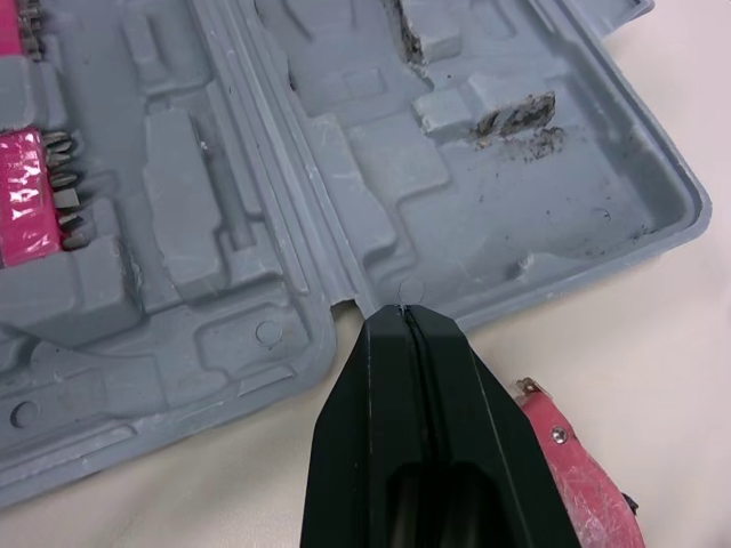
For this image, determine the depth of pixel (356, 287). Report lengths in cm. Roughly 11.6 cm.
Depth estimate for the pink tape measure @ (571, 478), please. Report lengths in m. Maybe 0.115 m.
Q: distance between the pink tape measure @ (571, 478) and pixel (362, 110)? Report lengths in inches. That's roughly 4.9 in.
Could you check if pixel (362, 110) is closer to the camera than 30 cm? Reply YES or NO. YES.
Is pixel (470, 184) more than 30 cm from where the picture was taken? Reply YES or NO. NO.
